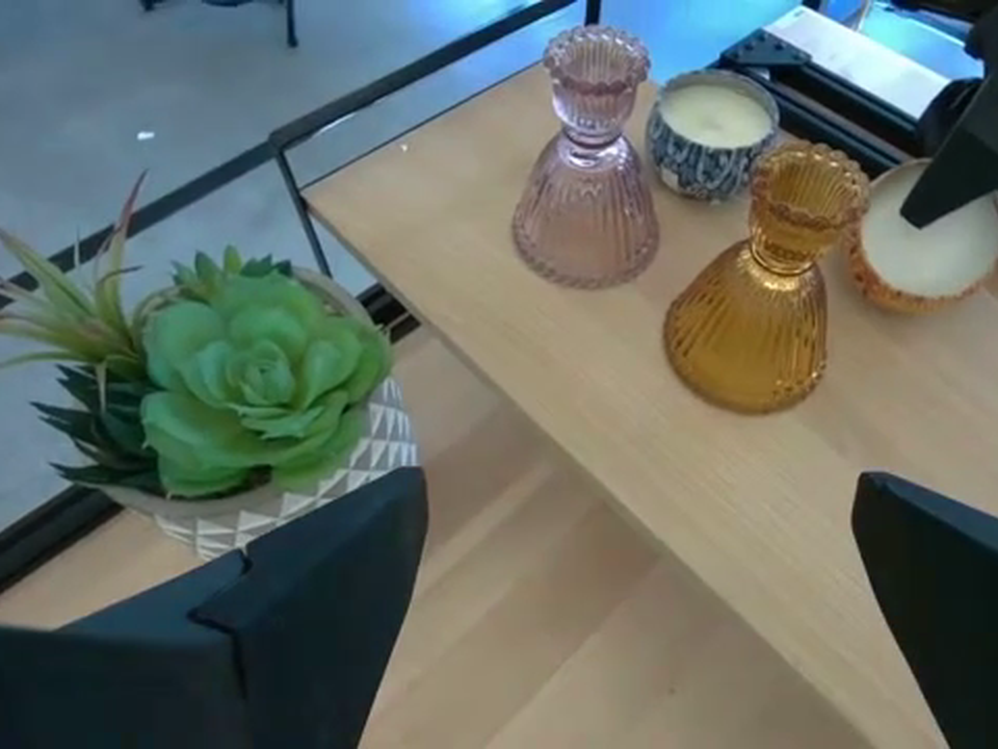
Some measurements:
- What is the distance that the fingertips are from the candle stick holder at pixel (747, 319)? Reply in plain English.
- Straight-line range from the fingertips to the candle stick holder at pixel (747, 319): 16.1 cm.
